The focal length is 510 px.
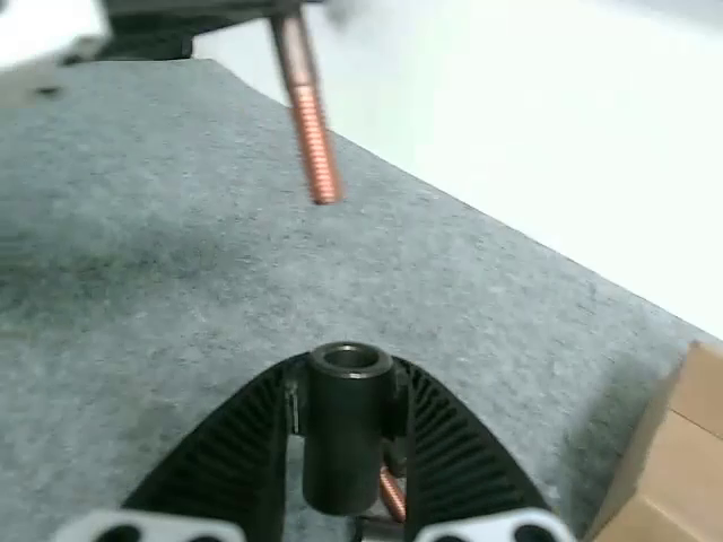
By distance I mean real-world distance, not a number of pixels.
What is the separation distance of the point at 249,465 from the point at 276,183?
38.9 centimetres

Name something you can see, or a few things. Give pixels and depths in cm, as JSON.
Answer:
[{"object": "black sleeve", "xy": [342, 435], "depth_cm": 11.0}]

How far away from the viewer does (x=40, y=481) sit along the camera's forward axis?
201mm

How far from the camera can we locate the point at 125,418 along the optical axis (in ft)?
0.764

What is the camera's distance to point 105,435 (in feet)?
0.734

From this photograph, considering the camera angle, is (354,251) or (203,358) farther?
(354,251)

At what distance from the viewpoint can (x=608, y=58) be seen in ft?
1.322

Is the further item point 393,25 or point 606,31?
point 393,25

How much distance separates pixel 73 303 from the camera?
0.282m

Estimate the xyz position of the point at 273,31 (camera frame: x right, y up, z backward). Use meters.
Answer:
(-0.026, 0.062, -0.132)

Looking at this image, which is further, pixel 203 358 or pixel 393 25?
pixel 393 25

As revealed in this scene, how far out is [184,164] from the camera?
0.443 meters

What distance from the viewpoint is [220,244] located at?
35.9 centimetres

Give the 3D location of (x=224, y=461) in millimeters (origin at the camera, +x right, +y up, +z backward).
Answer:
(-26, -32, -87)

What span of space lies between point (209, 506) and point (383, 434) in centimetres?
4.6

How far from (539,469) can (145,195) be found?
1.075 ft

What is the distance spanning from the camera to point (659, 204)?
414 mm

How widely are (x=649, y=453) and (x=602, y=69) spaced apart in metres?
0.309
